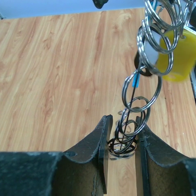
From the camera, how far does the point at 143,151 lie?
0.279 feet

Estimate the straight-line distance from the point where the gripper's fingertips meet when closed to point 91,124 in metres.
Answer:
0.279

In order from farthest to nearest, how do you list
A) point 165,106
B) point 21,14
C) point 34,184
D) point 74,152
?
point 21,14 > point 165,106 > point 74,152 > point 34,184

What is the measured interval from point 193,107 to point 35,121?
0.382 metres

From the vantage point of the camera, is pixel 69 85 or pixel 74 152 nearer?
pixel 74 152

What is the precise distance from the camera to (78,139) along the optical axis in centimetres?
40.9

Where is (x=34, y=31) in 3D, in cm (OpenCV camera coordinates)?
(-21.9, -23.5, 66.3)

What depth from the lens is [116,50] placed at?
53.2cm

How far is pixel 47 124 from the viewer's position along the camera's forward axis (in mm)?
449

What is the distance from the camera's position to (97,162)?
0.246 feet

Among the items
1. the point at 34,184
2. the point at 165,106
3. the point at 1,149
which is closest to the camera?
the point at 34,184

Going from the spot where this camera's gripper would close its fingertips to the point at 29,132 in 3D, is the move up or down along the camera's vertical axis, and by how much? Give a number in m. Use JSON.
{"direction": "down", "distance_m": 0.064}

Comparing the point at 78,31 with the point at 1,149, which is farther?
the point at 78,31

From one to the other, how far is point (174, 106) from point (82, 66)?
281 millimetres

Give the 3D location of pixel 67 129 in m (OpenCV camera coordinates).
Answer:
(-0.069, 0.074, 0.429)

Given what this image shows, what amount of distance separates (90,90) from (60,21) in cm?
34.3

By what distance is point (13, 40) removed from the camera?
66.1 centimetres

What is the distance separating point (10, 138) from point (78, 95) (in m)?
0.189

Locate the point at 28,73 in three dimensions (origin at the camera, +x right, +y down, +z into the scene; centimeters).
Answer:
(-20.2, -7.2, 55.6)

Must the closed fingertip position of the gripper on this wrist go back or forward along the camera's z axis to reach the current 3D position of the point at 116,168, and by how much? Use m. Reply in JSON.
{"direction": "forward", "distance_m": 0.209}

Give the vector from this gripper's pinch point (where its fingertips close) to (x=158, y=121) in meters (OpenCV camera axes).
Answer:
(0.116, 0.036, 0.238)

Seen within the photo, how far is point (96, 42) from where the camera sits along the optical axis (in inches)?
22.29

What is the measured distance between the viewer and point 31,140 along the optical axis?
1.432 ft

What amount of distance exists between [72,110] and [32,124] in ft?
0.334

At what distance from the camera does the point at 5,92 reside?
53.4cm

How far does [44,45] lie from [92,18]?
191mm

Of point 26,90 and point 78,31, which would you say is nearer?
point 26,90
